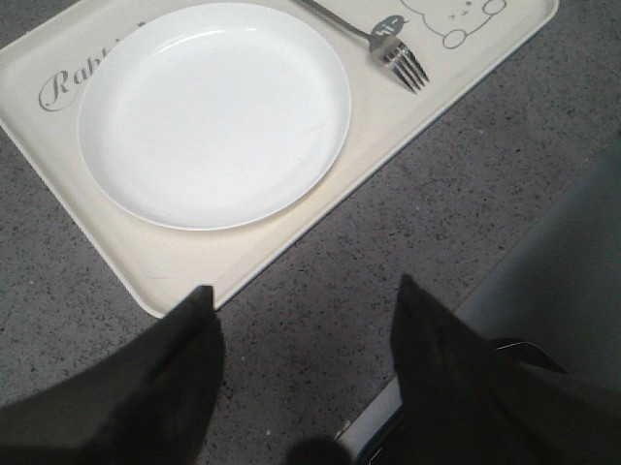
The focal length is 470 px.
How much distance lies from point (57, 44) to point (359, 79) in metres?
0.24

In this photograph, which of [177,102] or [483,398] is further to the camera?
[177,102]

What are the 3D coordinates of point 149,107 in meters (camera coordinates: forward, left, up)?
(0.344, 0.116, 0.075)

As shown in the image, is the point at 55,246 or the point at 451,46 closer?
the point at 55,246

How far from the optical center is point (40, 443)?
5.8 cm

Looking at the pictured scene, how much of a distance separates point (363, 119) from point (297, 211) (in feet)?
0.27

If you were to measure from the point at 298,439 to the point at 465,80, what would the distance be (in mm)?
259

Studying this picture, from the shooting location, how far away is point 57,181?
0.32m

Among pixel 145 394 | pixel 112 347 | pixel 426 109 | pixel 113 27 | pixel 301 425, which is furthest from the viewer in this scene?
pixel 113 27

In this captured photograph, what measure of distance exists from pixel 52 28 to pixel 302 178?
0.787 feet

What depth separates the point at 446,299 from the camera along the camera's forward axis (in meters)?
0.28

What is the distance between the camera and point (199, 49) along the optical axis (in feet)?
1.19

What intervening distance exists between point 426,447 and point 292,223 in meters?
0.21

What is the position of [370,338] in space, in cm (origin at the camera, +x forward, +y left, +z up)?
(27.3, -3.4, -7.3)

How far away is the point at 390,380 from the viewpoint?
26.2 cm

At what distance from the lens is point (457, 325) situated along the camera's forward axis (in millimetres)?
93

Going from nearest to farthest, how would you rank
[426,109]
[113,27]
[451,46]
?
[426,109] < [451,46] < [113,27]

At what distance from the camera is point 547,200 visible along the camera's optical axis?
0.30 meters

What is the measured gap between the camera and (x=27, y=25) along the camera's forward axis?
389 millimetres

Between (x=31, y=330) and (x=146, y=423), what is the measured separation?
258 mm

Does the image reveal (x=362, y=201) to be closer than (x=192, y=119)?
Yes

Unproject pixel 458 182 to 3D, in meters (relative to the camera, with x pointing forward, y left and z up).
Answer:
(0.312, -0.096, 0.019)

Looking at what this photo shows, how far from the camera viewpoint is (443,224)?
11.83 inches
